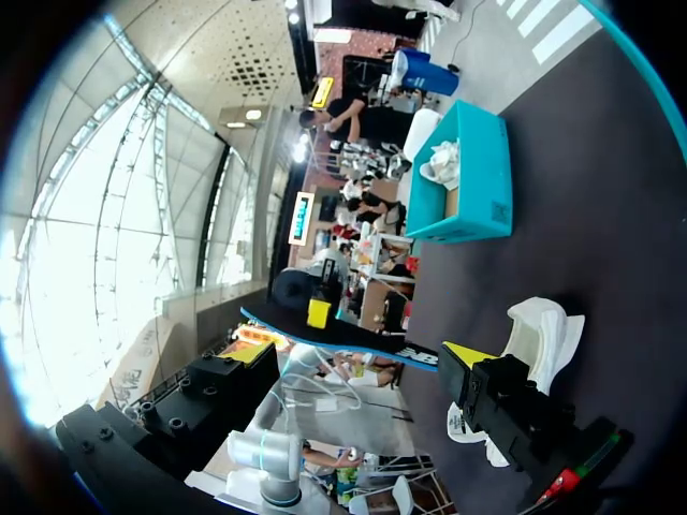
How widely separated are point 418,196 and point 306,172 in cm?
688.3

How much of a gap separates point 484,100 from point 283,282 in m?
2.44

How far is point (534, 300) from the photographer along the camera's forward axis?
0.23 metres

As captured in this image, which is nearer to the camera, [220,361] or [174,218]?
[220,361]

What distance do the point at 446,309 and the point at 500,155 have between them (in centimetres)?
46.8

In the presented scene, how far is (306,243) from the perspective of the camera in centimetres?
719.1

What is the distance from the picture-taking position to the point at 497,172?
382 mm

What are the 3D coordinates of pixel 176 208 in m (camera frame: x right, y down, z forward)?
(-4.188, -1.274, 3.845)

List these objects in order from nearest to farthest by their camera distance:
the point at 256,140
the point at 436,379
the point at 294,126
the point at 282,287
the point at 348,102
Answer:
1. the point at 282,287
2. the point at 436,379
3. the point at 348,102
4. the point at 256,140
5. the point at 294,126

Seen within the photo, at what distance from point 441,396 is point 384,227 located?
268.9 centimetres

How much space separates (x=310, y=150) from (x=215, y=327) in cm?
604.7

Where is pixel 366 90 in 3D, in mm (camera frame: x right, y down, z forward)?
(226, -4930, 5050)

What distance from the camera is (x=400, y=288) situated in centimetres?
275.8

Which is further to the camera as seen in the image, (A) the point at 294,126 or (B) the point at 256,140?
(A) the point at 294,126

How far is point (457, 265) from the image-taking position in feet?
2.04

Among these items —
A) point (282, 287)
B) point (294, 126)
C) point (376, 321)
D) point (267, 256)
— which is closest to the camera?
point (282, 287)

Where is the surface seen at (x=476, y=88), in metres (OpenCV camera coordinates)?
(1.276, -1.909, 1.649)

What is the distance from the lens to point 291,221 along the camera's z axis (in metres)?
7.19

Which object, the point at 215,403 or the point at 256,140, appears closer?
the point at 215,403

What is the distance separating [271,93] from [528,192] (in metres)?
7.17

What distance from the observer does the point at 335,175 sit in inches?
264.75

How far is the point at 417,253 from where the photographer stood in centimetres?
226.4

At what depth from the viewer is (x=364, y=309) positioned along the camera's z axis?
2769 mm
